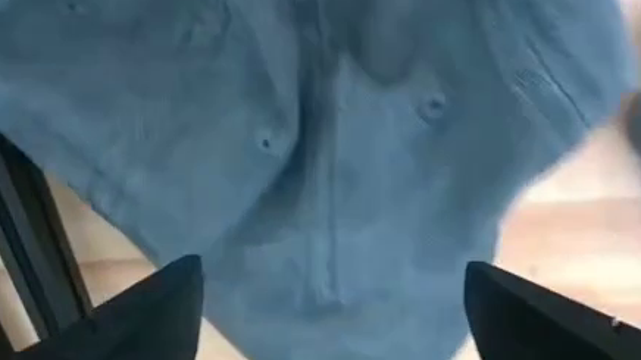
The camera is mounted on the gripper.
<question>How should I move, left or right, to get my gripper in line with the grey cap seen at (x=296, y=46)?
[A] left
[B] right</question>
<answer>A</answer>
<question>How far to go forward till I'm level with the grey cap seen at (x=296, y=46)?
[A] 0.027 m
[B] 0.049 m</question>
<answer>B</answer>
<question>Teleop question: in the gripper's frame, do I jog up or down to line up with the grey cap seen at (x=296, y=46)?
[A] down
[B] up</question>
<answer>B</answer>
